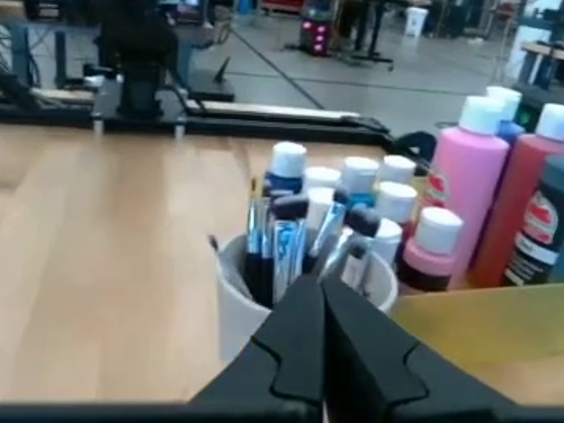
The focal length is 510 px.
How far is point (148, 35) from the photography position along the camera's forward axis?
64.2cm

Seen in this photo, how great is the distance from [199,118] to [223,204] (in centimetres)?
24.5

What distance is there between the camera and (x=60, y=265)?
39.5 centimetres

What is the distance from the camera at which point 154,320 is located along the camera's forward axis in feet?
1.162

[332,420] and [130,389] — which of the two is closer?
[332,420]

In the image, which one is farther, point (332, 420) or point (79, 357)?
point (79, 357)

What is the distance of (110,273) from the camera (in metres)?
0.397

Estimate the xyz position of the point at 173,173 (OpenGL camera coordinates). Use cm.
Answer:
(-12.7, 4.5, -59.1)

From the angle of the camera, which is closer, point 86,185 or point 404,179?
point 404,179

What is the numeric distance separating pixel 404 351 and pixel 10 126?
700 millimetres

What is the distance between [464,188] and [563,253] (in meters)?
0.079

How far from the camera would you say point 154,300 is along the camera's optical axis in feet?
1.228

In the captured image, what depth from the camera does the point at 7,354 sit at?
0.304 meters

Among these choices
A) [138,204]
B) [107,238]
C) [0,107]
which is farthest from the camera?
[0,107]

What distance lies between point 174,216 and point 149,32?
283 millimetres

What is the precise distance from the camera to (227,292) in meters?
0.212

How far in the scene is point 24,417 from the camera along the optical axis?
33 millimetres

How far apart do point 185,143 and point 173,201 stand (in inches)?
7.16

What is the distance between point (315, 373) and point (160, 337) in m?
0.293

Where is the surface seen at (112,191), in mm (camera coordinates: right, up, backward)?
(-177, 21, -525)

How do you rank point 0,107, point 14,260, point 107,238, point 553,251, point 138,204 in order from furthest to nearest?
point 0,107, point 138,204, point 107,238, point 14,260, point 553,251

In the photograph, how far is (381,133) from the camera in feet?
2.618

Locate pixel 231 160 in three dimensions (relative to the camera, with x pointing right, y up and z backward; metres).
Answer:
(-0.066, 0.066, -0.655)
